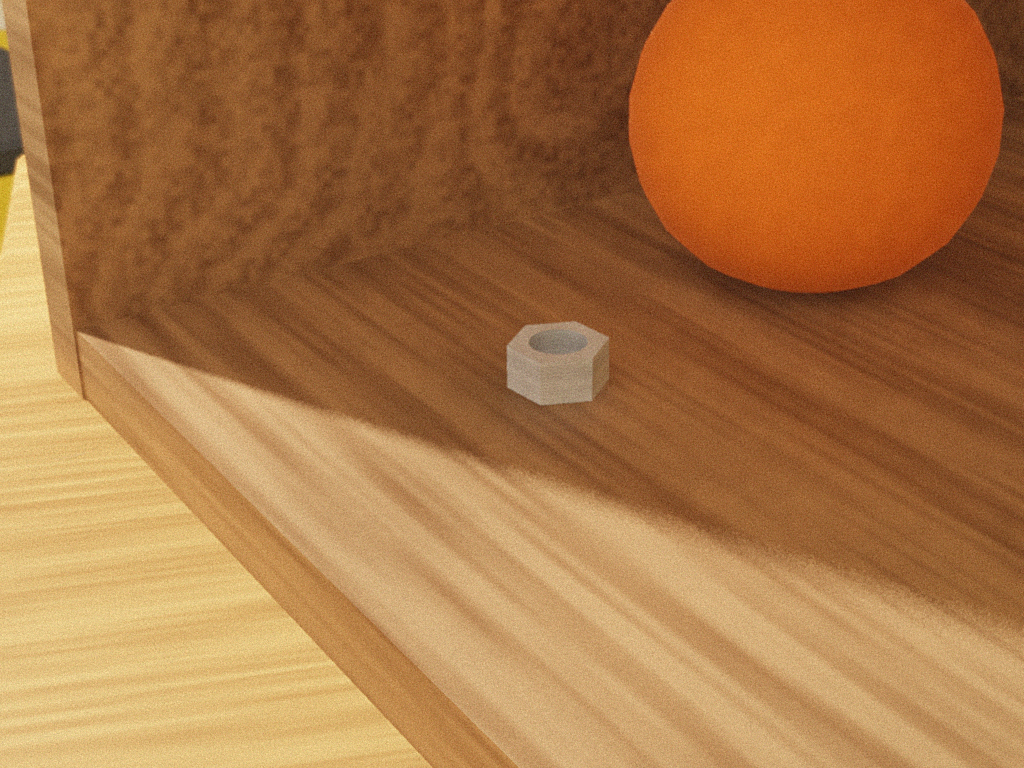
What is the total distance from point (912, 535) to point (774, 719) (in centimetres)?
5.2

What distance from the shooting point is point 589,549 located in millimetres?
260

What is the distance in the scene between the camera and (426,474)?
28.1cm

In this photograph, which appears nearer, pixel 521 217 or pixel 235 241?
pixel 235 241

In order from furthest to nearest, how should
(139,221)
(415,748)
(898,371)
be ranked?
(139,221)
(898,371)
(415,748)

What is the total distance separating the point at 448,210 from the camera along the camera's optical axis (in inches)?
14.68

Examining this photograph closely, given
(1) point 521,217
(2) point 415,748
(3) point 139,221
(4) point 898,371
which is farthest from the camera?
(1) point 521,217

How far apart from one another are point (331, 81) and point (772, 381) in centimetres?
10.9

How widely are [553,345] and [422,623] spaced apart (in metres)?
0.083

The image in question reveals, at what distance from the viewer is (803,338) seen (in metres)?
0.326

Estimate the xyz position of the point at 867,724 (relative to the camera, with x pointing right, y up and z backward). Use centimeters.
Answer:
(4.6, -4.4, -22.1)

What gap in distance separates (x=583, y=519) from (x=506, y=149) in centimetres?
13.0

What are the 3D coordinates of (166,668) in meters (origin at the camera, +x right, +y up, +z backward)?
(-0.052, -0.043, -0.260)

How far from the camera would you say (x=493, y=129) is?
37.1cm

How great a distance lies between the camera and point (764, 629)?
0.240m

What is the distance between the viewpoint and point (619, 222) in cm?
38.2

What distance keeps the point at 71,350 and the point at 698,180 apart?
0.417ft

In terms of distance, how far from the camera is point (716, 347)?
323mm

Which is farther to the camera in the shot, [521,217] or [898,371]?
[521,217]

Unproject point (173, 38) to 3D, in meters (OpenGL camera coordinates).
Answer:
(-0.064, 0.065, -0.324)

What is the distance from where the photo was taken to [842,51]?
11.96 inches

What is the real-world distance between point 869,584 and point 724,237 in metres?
0.093
